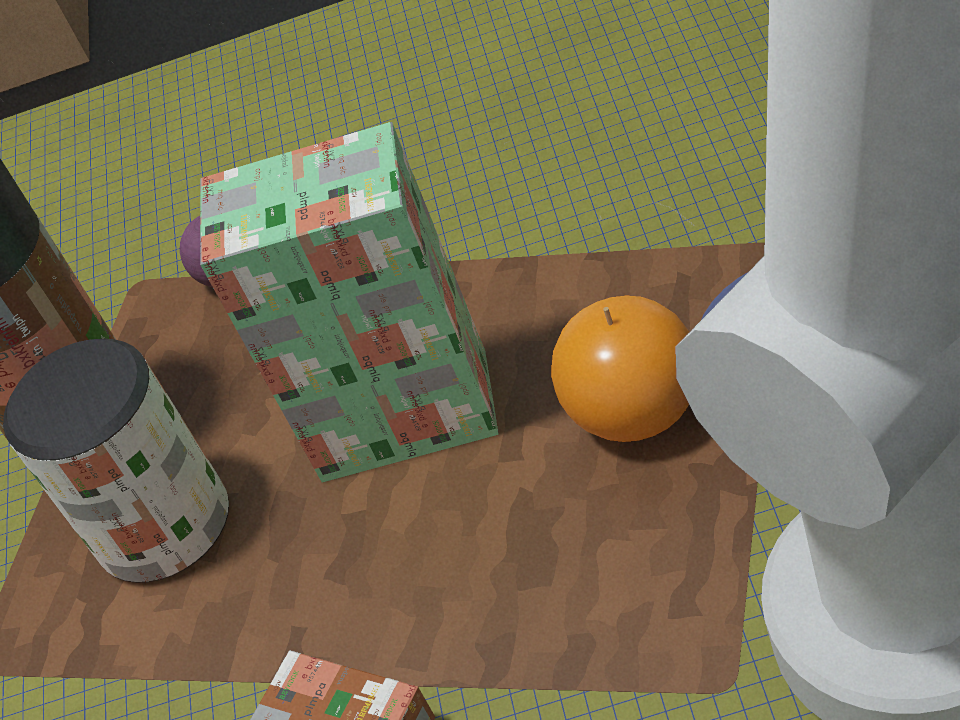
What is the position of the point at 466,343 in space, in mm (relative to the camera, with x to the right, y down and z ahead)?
(-7, -8, 837)

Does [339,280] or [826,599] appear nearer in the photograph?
[826,599]

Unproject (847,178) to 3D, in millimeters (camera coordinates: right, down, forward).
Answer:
(103, -51, 479)

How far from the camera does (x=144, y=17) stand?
243.5 centimetres

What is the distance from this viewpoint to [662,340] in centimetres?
79.8

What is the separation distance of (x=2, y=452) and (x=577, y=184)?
35.7 cm

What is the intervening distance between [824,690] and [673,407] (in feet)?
0.554

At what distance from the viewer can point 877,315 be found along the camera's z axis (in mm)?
528

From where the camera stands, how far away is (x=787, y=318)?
21.74 inches

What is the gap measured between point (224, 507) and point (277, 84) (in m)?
0.355

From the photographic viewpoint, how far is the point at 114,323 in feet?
3.291

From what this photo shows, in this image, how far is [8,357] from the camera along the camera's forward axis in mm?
835

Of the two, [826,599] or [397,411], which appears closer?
[826,599]

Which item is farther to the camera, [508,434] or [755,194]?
[755,194]

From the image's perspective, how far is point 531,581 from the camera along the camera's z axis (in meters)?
0.799

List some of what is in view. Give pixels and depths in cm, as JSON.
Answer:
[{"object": "can", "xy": [117, 459], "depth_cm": 79.5}]

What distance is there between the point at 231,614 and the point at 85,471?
0.104 meters

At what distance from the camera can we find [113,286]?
102.6 cm
